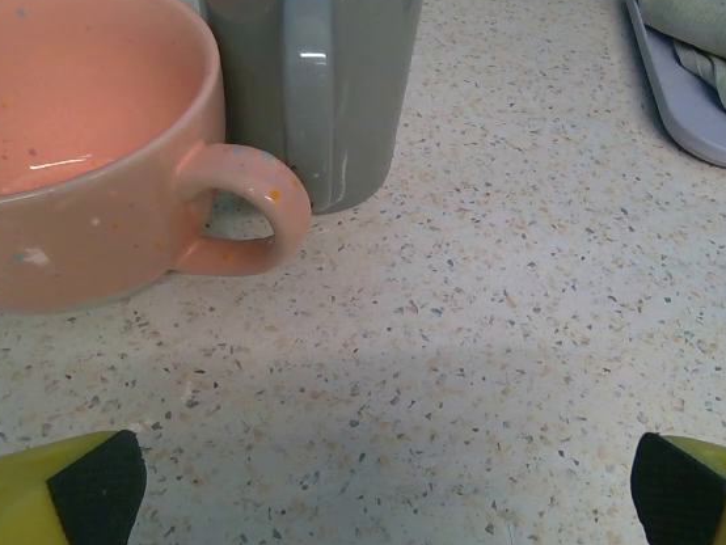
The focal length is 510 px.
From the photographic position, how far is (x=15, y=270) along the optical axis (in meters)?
0.13

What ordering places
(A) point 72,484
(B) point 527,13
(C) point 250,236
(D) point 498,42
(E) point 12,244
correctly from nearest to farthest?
(A) point 72,484 < (E) point 12,244 < (C) point 250,236 < (D) point 498,42 < (B) point 527,13

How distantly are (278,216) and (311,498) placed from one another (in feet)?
0.28

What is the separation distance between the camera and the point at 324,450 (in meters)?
0.16

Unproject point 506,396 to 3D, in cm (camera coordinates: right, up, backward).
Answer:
(5.1, -4.4, -17.9)

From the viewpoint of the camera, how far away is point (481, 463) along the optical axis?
16.4cm

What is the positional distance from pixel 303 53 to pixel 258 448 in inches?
4.61

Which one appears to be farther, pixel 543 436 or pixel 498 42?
pixel 498 42

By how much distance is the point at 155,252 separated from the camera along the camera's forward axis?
15.2 cm

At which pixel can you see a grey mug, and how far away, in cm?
[315, 67], 13.2 cm

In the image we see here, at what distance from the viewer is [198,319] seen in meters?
0.19

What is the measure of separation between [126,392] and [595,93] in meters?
0.30

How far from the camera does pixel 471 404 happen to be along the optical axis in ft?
0.58

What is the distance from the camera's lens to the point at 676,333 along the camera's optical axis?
202 millimetres

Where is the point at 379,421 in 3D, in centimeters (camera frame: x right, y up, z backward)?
(0.6, -5.0, -17.0)

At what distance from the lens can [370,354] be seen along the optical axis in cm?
18.5

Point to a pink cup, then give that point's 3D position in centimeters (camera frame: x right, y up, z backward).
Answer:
(79, 159), at (-11.0, 4.4, -20.0)

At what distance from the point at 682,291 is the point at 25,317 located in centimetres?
26.1

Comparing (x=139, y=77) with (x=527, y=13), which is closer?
(x=139, y=77)
